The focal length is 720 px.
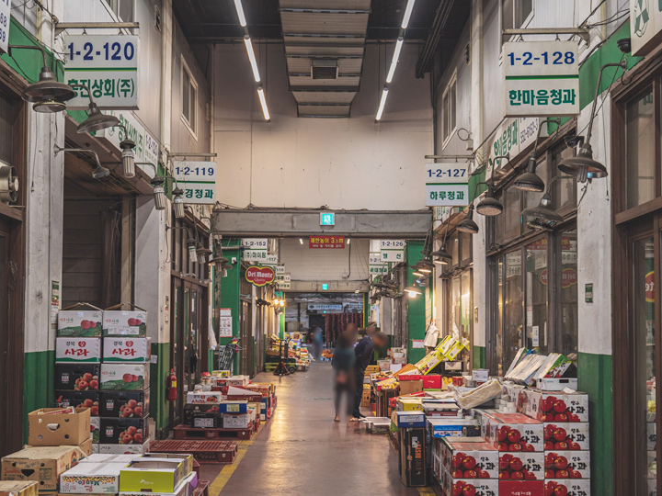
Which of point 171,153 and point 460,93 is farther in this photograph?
point 460,93

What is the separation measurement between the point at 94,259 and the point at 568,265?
22.7ft

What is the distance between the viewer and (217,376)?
1264cm

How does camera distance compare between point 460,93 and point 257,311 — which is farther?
point 257,311

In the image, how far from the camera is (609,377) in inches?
232

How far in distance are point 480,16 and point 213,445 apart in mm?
7496

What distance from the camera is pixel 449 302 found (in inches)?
601

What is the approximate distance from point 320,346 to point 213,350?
1425cm

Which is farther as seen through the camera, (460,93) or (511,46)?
(460,93)

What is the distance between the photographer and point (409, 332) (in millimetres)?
17448

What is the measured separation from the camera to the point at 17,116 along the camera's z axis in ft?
19.6

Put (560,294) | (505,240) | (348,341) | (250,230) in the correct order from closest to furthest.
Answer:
(348,341) < (560,294) < (505,240) < (250,230)

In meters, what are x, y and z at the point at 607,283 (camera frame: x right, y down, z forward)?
(2.27, 0.29, 5.93)

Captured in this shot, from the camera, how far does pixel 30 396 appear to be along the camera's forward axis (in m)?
6.12

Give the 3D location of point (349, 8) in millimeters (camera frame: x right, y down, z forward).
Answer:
(281, -3574, 10788)

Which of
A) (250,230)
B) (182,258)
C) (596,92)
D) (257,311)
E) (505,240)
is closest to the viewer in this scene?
(596,92)

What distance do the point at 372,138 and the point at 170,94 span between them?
575cm

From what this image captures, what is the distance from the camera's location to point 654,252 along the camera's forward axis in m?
5.35

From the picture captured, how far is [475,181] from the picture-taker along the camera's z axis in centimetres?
1113

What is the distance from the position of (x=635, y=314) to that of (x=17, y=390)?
4.98 m

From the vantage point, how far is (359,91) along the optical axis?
51.5ft

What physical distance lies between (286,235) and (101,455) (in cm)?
1085

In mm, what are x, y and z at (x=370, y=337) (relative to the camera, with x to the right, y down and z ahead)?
(153, 351, 2830)
